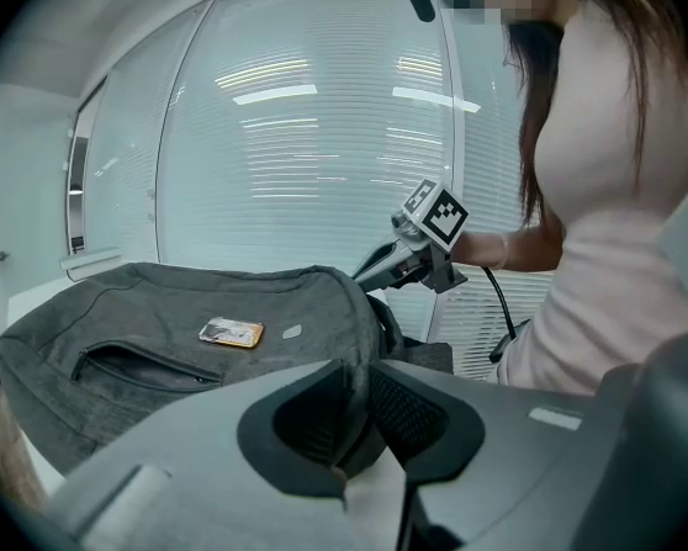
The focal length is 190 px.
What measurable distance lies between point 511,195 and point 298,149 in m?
0.695

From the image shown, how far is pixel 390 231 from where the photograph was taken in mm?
522

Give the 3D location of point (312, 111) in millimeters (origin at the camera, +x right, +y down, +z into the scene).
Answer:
(-103, -495, 448)

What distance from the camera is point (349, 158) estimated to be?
1.572 ft

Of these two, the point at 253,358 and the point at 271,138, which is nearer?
the point at 253,358

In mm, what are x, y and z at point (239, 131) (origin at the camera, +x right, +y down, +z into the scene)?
(-353, -473, 479)

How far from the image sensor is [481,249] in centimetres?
25.1

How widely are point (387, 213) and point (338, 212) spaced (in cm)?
14.4

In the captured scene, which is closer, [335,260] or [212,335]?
[212,335]

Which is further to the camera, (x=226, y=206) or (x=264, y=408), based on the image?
(x=226, y=206)

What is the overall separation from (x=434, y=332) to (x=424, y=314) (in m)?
0.089

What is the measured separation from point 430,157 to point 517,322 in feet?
2.324

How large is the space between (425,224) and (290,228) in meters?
0.442

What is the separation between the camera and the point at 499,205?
18.09 inches

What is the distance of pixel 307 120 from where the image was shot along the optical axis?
0.457 m

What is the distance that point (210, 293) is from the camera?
258 mm

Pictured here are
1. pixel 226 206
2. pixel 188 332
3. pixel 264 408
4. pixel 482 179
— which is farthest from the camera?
pixel 226 206

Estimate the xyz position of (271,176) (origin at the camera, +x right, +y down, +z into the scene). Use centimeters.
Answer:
(-22.4, -30.1, 51.3)

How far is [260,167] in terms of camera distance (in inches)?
19.96

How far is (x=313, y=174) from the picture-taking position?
501mm

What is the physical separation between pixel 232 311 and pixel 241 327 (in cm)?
4.2

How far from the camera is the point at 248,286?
11.49 inches

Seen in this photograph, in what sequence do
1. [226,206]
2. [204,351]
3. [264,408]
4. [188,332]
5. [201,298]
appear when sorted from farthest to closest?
[226,206], [201,298], [188,332], [204,351], [264,408]
